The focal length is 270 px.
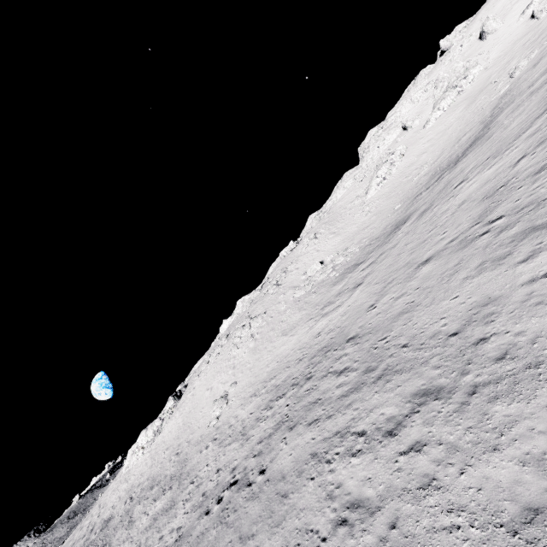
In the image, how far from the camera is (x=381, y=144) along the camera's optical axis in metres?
60.1

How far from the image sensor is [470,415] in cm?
742

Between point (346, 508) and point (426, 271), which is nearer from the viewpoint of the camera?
point (346, 508)

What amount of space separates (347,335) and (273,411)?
24.5 ft

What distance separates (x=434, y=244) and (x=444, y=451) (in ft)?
45.0

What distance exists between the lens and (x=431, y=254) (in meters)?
17.1

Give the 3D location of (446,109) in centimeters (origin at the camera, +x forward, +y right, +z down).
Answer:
(4584, 2901, -2743)

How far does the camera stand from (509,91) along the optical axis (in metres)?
32.2

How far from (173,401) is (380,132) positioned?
71.1 meters

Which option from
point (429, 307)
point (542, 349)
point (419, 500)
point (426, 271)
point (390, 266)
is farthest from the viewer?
point (390, 266)

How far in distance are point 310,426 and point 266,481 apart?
3.18 m

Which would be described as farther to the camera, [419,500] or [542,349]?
[542,349]

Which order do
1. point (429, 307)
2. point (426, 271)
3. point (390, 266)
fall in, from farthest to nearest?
point (390, 266)
point (426, 271)
point (429, 307)

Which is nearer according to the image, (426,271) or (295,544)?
(295,544)

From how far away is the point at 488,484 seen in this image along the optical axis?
593 cm

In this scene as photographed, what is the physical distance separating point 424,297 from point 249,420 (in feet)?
53.3

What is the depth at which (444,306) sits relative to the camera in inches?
475

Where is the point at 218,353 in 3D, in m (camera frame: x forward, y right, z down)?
(46.19, -9.31, 13.50)

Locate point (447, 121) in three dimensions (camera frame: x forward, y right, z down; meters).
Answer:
(43.09, 27.40, -23.90)

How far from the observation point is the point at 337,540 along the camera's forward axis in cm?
756

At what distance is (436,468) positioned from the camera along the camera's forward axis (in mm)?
7012

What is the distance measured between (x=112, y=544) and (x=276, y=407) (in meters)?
21.9

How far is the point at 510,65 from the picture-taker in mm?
37188
